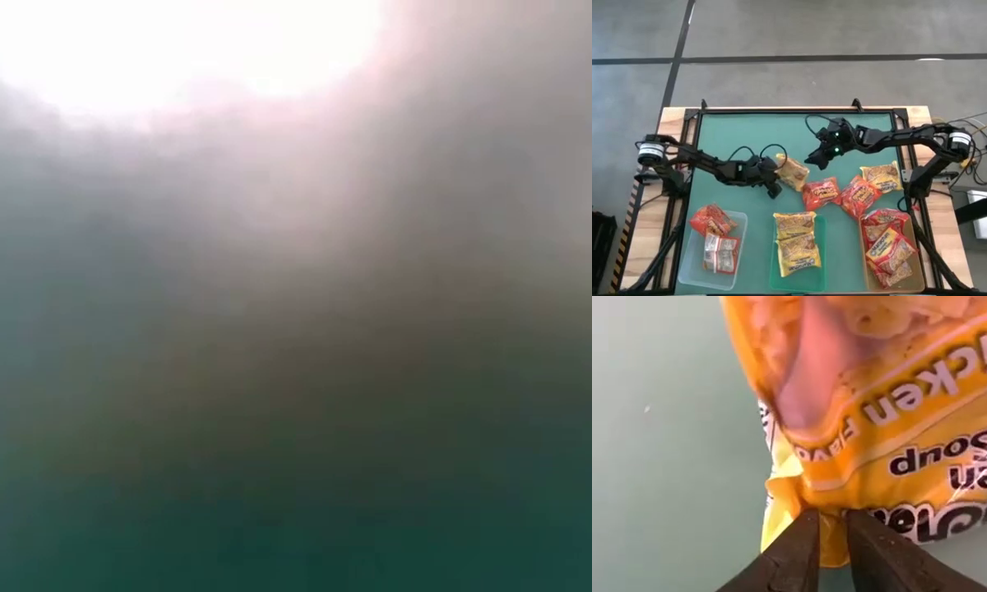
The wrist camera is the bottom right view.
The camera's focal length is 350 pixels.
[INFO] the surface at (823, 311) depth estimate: 8.8 centimeters
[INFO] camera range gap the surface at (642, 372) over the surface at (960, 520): 2.7 centimeters
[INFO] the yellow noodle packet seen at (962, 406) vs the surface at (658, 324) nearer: the yellow noodle packet seen at (962, 406)
